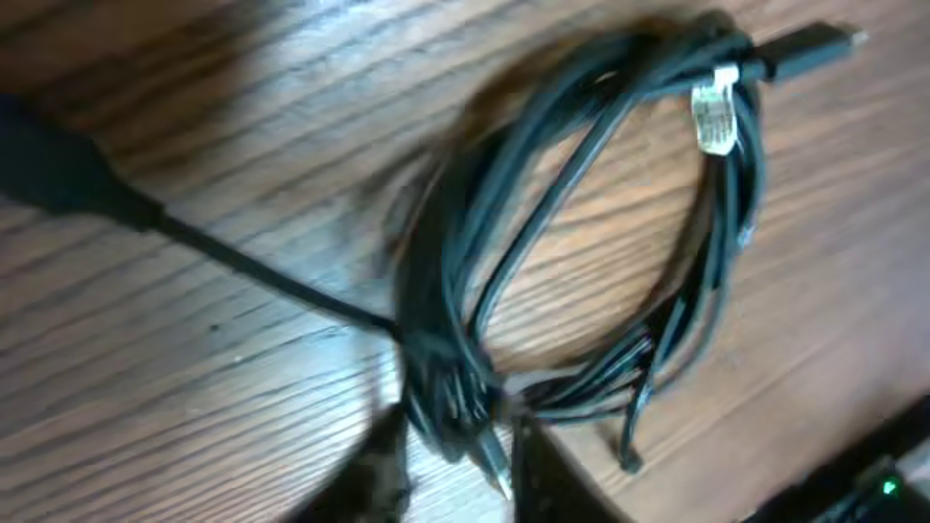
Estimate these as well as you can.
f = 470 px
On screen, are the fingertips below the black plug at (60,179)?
yes
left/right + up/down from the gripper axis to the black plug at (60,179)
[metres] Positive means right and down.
(-0.075, -0.048)
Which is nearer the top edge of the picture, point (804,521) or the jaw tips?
the jaw tips
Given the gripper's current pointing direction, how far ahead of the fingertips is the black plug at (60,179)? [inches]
0.6
